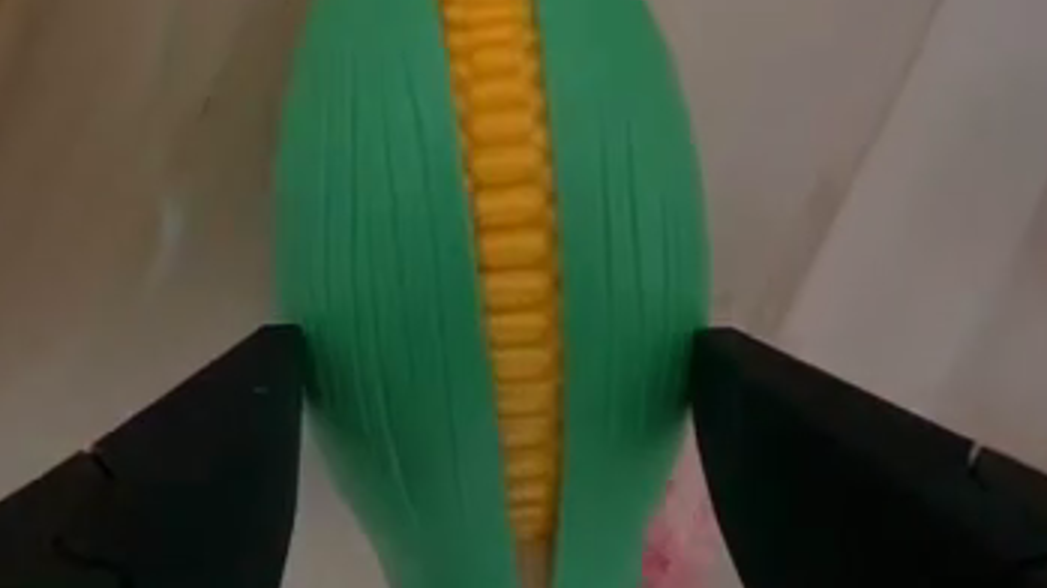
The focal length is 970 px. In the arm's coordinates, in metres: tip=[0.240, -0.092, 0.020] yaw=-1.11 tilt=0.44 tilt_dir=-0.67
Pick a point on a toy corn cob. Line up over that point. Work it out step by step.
Toy corn cob: at (493, 277)
Where the gripper would land: (499, 381)
Error right in the picture ≈ -0.006 m
Error up in the picture ≈ 0.014 m
Picture right, in the arm's axes = (cos(yaw), sin(yaw)) = (cos(-1.11), sin(-1.11)) = (0.445, -0.896)
Picture up, in the arm's axes = (-sin(yaw), cos(yaw)) = (0.896, 0.445)
Move = error right × picture right + error up × picture up = -0.006 × (0.445, -0.896) + 0.014 × (0.896, 0.445) = (0.010, 0.012) m
Target = tip + move = (0.240, -0.092) + (0.010, 0.012) = (0.250, -0.080) m
Distance to move = √(0.010² + 0.012²) = 0.016 m
Lined up already (within 0.02 m)? 0.016 < 0.02, so yes
